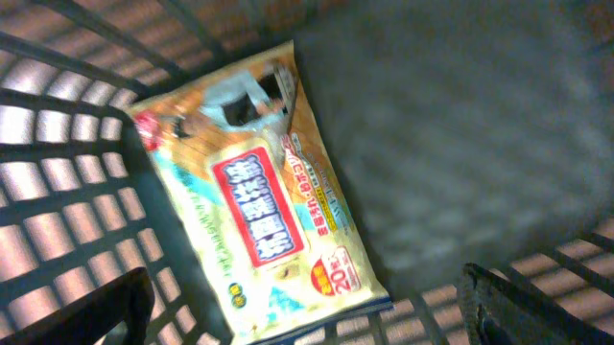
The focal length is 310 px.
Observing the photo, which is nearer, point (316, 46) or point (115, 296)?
point (115, 296)

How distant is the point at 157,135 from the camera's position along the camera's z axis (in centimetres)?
24.2

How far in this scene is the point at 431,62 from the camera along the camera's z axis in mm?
243

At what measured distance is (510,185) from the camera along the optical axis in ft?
0.823

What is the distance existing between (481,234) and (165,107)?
0.270 metres

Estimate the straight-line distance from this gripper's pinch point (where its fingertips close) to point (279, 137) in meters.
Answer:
0.156

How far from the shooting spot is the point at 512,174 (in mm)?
251

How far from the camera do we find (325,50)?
0.236 meters

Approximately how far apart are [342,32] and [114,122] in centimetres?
19.0

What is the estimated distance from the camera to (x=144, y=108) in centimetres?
23.9

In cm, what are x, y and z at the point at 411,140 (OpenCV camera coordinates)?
(8.2, -2.6, 24.8)

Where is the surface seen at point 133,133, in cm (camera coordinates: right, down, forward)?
(-14.3, -3.2, 25.3)

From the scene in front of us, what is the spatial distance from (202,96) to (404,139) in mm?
161

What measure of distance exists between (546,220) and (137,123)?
13.07 inches

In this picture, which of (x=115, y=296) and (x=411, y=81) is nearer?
(x=115, y=296)

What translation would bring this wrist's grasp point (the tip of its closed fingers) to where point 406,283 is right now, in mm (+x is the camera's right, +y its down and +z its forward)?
(80, 56, 157)

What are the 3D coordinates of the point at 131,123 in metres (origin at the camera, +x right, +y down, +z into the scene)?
(-0.144, -0.041, 0.252)

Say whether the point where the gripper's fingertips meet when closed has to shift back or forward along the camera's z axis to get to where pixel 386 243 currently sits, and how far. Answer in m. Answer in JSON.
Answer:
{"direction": "forward", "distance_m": 0.161}

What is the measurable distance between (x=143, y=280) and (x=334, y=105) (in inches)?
7.43

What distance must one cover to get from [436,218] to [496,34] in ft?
0.489

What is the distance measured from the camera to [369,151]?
0.815 ft

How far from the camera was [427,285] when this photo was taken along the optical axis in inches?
9.78

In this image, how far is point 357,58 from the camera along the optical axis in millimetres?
239

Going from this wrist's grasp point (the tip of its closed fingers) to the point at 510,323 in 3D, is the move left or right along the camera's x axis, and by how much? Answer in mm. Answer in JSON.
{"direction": "right", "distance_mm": 48}
